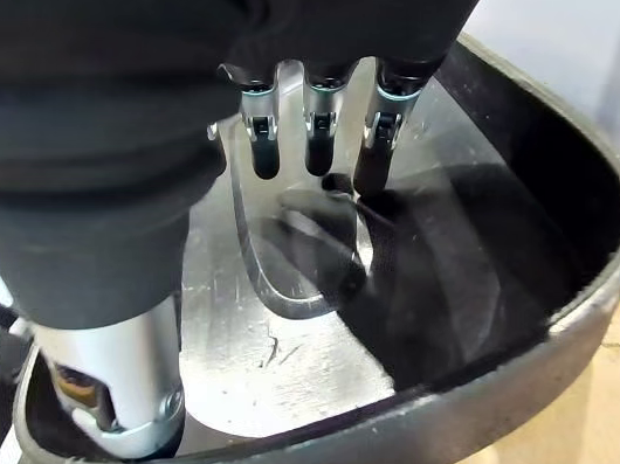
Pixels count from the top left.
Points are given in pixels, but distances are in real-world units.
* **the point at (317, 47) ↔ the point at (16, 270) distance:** 7 centimeters.
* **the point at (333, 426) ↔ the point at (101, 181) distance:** 6 centimeters.
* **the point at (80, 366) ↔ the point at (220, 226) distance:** 14 centimeters.
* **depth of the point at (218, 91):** 6 centimeters.
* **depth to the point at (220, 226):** 21 centimeters.
